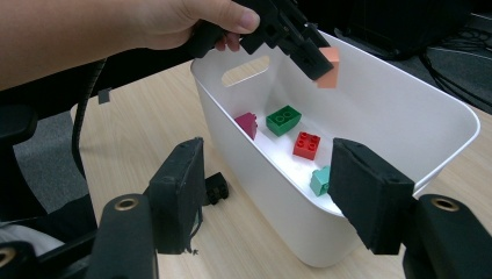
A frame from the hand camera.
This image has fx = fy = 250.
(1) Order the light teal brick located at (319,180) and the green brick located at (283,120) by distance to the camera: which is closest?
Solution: light teal brick
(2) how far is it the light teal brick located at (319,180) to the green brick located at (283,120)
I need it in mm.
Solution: 123
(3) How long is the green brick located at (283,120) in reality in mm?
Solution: 54
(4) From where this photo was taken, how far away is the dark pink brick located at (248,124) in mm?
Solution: 383
